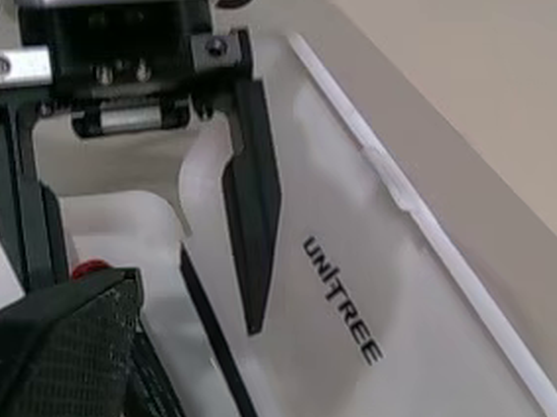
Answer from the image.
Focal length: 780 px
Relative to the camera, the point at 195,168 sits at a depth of 0.306 metres.
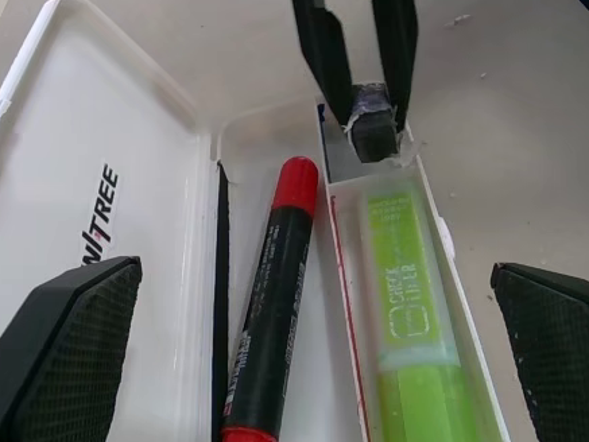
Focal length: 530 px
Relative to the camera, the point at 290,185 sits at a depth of 0.228 metres.
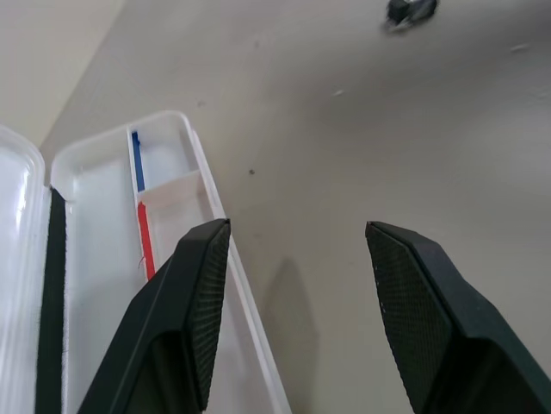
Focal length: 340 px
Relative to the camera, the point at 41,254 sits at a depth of 0.163 metres.
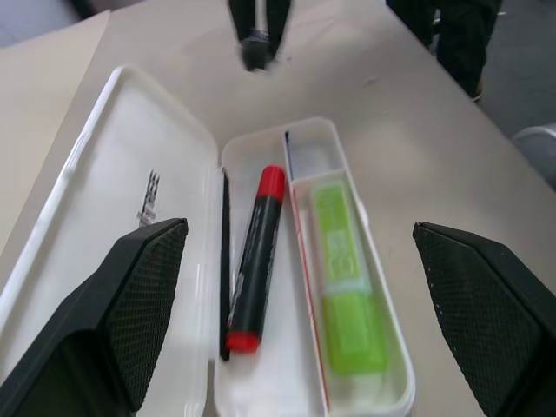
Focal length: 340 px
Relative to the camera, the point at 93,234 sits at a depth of 0.150 metres.
